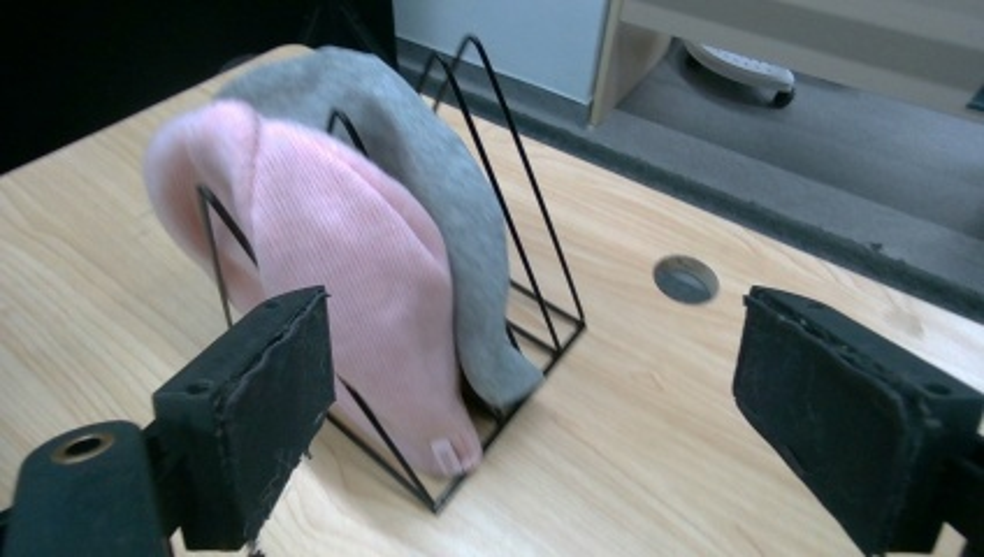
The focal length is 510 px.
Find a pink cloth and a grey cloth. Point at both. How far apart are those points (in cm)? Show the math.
Pink cloth: at (339, 230), depth ~ 18.1 cm
Grey cloth: at (309, 87), depth ~ 23.4 cm
Gap across the image ~ 7.8 cm
Depth gap = 23.4 - 18.1 = 5.3 cm
Total distance = sqrt(gap across the image**2 + depth gap**2) = sqrt(7.8**2 + 5.3**2) = 9.4 cm
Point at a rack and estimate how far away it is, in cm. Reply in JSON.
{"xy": [544, 337], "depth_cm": 35.0}
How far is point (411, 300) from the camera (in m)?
0.201
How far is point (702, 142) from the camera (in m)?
1.497
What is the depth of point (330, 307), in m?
0.189
